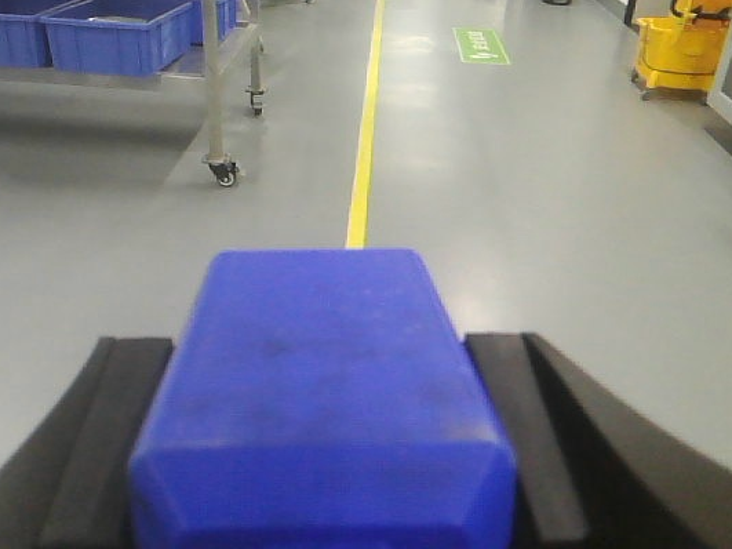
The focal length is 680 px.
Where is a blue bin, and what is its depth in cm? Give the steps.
Location: (323, 417)
Edge pixels: (155, 399), (488, 399)
Span in the image = 488 - 155 = 333 px
Physical span ~ 4.1 cm
Distance from the camera = focal length * physical span / span in the image = 680 * 4.1 / 333 = 8.4 cm
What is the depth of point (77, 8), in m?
2.233
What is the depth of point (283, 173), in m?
2.342
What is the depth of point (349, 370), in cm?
8.9
